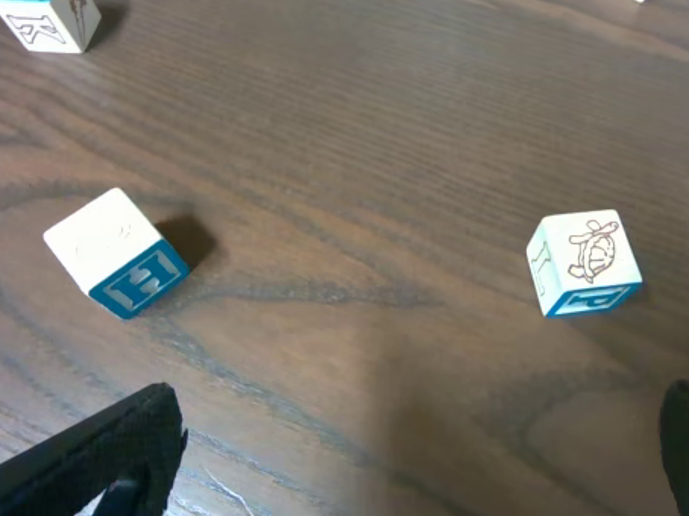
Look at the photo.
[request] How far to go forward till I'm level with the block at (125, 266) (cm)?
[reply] 7.6 cm
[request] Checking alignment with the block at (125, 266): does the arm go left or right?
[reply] left
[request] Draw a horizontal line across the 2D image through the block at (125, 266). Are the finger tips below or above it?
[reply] below
